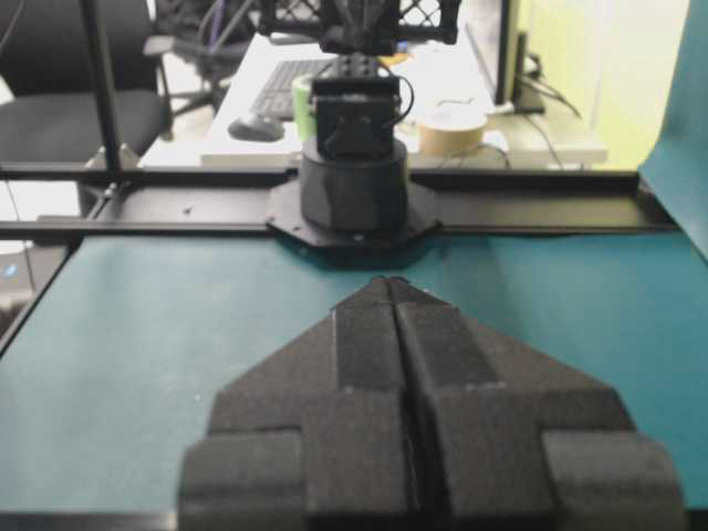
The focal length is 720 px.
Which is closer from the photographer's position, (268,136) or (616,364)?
(616,364)

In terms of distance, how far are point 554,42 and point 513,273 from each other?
1.999 metres

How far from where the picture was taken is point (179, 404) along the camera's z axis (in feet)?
1.721

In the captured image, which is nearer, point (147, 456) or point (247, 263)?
point (147, 456)

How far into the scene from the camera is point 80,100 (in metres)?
2.141

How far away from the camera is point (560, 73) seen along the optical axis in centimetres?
240.1

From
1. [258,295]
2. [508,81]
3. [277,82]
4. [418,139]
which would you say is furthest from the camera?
[277,82]

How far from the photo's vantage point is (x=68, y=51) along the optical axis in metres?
2.100

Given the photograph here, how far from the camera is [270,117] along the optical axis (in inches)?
44.24

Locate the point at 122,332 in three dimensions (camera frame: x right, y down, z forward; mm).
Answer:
(-191, 47, 605)

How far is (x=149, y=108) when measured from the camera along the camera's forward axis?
2.031 m

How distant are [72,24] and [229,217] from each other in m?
1.588

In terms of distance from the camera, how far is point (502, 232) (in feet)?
2.389

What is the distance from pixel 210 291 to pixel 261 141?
0.464 m

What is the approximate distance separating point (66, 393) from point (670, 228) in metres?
0.595

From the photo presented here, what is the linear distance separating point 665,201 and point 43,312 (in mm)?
619

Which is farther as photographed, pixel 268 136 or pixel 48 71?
pixel 48 71

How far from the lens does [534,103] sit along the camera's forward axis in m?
1.219

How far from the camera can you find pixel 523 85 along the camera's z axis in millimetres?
1294

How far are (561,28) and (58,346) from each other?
2.180 m

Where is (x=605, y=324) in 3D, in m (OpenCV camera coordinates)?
(0.210, 0.040, 0.589)

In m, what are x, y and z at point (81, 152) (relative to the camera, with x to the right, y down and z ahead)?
(-0.664, -0.307, 1.779)

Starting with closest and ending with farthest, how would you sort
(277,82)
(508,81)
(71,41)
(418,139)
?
(418,139) → (508,81) → (277,82) → (71,41)
